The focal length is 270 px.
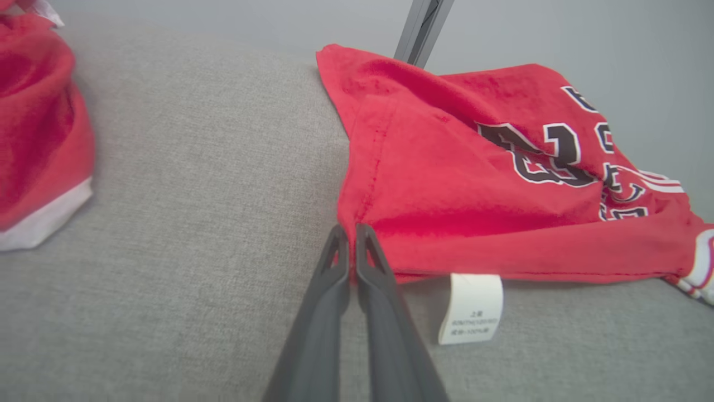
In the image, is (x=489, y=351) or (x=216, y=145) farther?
(x=216, y=145)

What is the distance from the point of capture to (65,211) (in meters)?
0.115

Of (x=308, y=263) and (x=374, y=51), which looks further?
(x=374, y=51)

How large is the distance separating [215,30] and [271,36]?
0.360 ft

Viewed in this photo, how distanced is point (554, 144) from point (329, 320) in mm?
233

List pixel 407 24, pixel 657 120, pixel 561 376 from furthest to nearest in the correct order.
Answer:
pixel 657 120, pixel 407 24, pixel 561 376

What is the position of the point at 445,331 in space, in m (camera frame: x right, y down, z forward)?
(0.036, 0.055, 0.112)

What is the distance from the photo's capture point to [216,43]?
28.4cm

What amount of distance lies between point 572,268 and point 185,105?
10.35 inches

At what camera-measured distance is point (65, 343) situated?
0.305ft

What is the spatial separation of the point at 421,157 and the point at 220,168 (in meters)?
0.113

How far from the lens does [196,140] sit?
16.9 cm

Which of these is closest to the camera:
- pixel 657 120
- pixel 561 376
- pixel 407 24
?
pixel 561 376

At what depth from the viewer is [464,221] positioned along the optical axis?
0.141 metres

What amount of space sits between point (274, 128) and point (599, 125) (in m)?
0.249

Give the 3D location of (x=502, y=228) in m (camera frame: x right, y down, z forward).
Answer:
(0.081, 0.018, 0.152)

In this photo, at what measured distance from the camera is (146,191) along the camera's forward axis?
13.7 centimetres

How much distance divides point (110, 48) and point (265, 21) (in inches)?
14.26

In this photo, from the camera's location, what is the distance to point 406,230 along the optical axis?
0.432 ft

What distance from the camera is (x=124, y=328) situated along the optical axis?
0.329 ft

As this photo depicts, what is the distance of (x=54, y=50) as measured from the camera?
14.4 centimetres

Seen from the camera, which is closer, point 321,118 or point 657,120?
point 321,118

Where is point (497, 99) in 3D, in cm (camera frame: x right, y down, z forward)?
(12.2, -8.2, 23.6)
